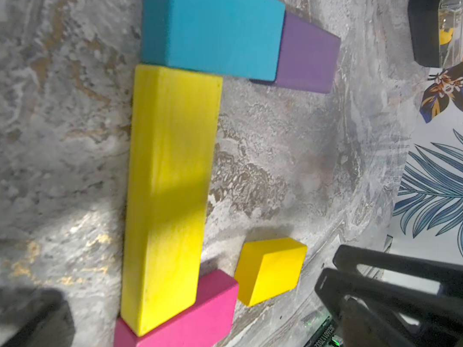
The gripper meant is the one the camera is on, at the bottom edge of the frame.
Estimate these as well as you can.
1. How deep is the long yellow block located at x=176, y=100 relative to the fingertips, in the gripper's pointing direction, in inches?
Moving straight along its axis, the tool tip reaches the level of the long yellow block located at x=176, y=100 after 1.0 in.
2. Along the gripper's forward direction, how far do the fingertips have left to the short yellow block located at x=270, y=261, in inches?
Along the tool axis, the short yellow block located at x=270, y=261 sits beyond the tool tip by 2.3 in.
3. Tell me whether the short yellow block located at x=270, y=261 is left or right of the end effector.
To bring the tool in line with the short yellow block located at x=270, y=261, nudge it right.
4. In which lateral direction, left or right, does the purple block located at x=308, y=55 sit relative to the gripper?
Measured against the claw, the purple block located at x=308, y=55 lies right.
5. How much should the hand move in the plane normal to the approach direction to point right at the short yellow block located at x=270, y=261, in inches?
The in-plane displacement from the gripper axis to the short yellow block located at x=270, y=261 amounts to 1.5 in right and 1.4 in down.
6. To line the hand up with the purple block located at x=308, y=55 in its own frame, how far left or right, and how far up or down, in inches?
The alignment correction needed for the purple block located at x=308, y=55 in the gripper frame is 2.0 in right and 2.6 in up.
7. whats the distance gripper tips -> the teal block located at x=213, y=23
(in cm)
The distance separating the teal block located at x=213, y=23 from the fingertips is 9.1 cm.
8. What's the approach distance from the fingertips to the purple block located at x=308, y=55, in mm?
Along where the gripper points, the separation between its tips and the purple block located at x=308, y=55 is 84 mm.
